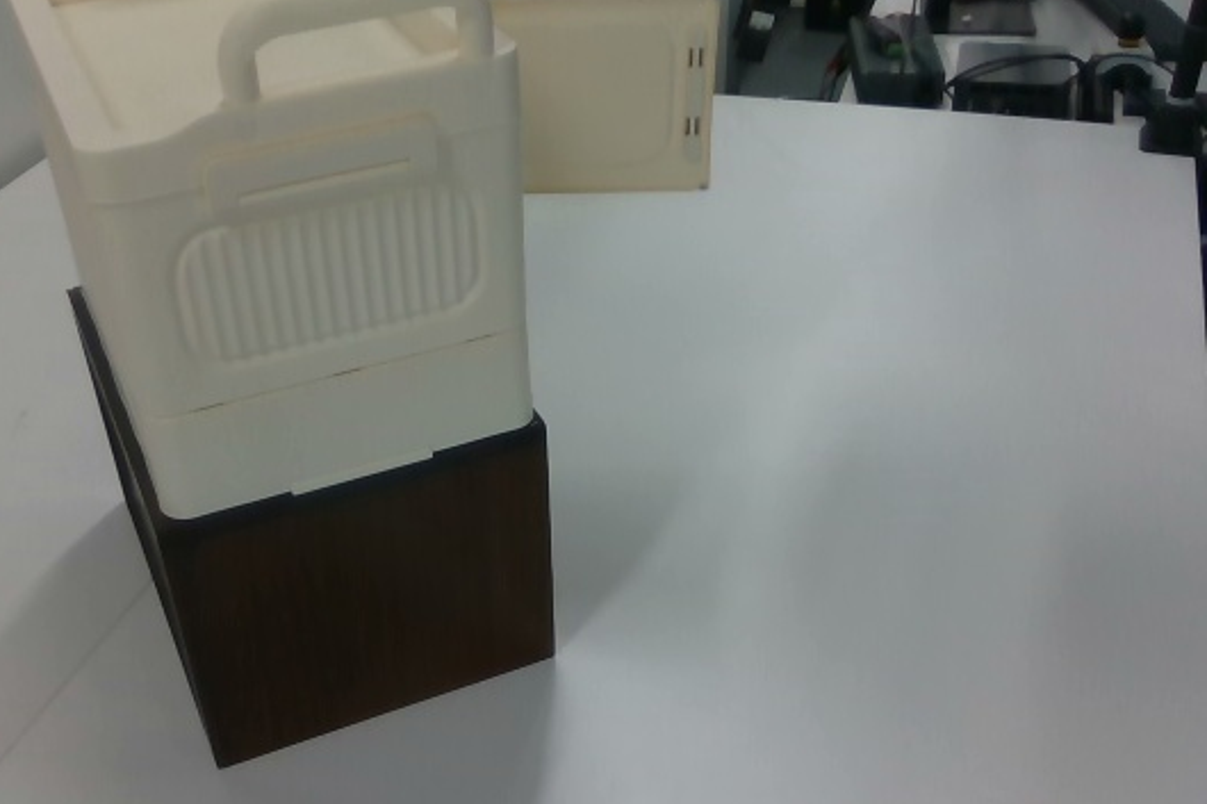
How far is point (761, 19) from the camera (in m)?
1.017
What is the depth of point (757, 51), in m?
1.029
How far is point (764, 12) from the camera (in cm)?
101.2
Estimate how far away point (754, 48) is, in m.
1.031
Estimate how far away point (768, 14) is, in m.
1.014
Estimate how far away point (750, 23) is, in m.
1.027
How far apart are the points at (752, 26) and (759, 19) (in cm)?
0.7
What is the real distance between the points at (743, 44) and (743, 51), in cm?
0.7
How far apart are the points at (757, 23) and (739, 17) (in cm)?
7.5
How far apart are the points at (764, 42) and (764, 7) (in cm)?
3.1
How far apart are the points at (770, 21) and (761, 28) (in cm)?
0.8
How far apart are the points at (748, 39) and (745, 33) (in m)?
0.008
